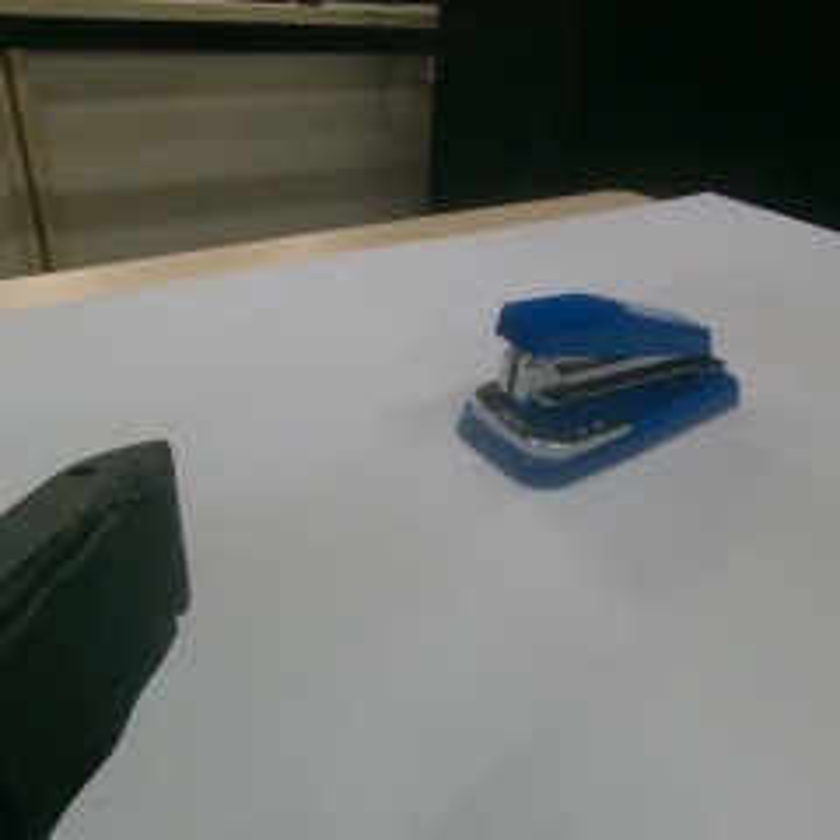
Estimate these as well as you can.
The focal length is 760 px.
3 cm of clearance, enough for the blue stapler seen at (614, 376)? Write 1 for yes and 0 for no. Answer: 0
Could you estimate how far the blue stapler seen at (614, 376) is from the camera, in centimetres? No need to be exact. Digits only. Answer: 31
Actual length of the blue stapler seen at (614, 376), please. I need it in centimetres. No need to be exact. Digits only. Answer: 11
